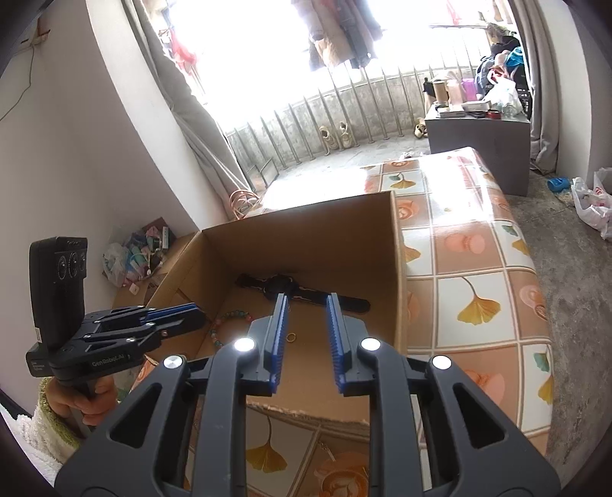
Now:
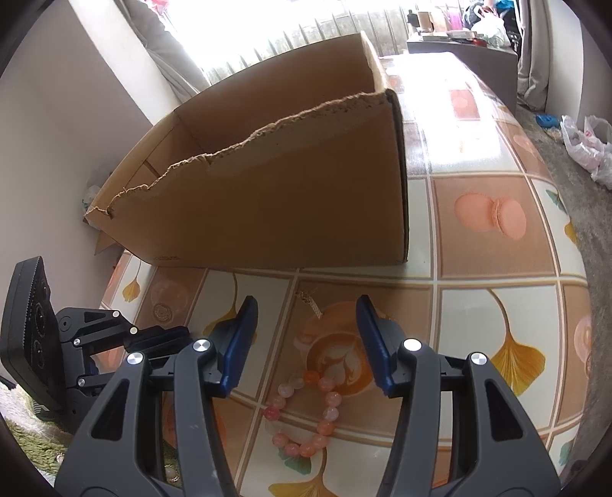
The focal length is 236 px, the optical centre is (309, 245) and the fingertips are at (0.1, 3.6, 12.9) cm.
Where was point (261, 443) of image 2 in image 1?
out of view
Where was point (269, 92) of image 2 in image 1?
[299, 236]
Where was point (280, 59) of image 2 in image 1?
[310, 208]
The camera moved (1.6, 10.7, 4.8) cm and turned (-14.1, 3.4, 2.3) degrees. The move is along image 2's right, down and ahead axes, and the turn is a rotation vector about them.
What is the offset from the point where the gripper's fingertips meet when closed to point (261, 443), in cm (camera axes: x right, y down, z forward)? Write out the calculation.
Match in image 1: out of view, so can't triangulate
Depth by eye ≈ 11.3 cm
Right of the camera ≈ -3.2 cm
Down from the camera ≈ 13.2 cm
From the fingertips = (right, down, depth) − fingertips = (-3.2, 13.2, 11.3) − (0.1, 3.6, 12.9) = (-3.3, 9.6, -1.6) cm
Between the fingers? no
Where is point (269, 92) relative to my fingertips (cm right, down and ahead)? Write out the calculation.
Match in image 1: (299, 236)
Lens distortion: too large to triangulate
Depth by eye ≈ 24.7 cm
Right of the camera ≈ -4.9 cm
Down from the camera ≈ -19.1 cm
From the fingertips = (right, down, depth) − fingertips = (-4.9, -19.1, 24.7) − (0.1, 3.6, 12.9) = (-5.0, -22.7, 11.8) cm
Between the fingers? no
